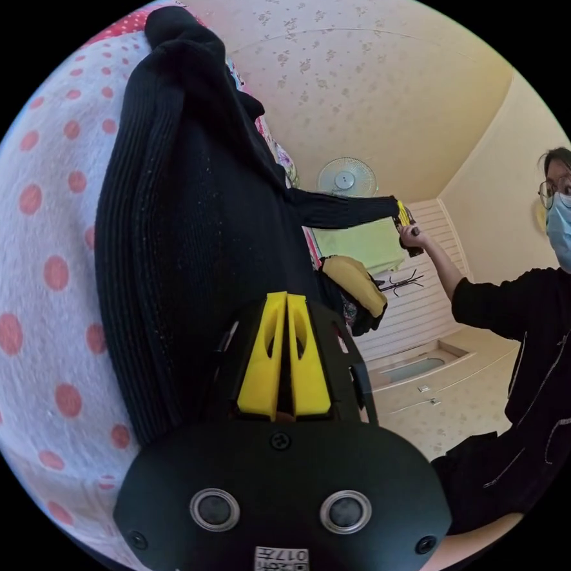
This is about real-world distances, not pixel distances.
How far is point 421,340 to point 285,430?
3.30 m
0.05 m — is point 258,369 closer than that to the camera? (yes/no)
No
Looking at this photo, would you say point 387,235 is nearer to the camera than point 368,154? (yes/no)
No
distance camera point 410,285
2.47 m
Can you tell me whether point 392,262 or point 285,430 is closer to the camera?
Point 285,430
